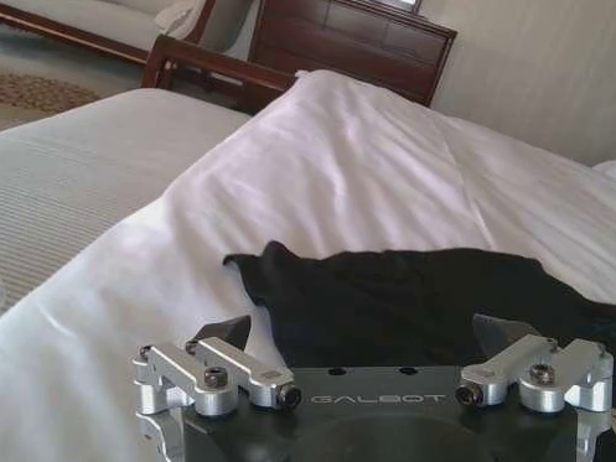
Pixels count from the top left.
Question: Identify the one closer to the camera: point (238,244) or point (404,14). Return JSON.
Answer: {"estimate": "point (238,244)"}

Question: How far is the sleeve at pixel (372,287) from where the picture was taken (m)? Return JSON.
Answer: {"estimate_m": 0.446}

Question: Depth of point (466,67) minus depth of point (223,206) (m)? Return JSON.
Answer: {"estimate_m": 2.747}

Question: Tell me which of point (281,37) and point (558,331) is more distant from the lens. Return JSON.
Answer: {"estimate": "point (281,37)"}

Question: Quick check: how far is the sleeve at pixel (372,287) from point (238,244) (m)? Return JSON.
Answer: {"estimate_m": 0.128}

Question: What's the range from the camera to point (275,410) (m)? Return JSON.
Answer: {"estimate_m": 0.129}

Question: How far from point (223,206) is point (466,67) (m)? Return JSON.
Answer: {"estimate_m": 3.187}

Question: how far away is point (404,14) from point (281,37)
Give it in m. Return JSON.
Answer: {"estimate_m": 0.744}

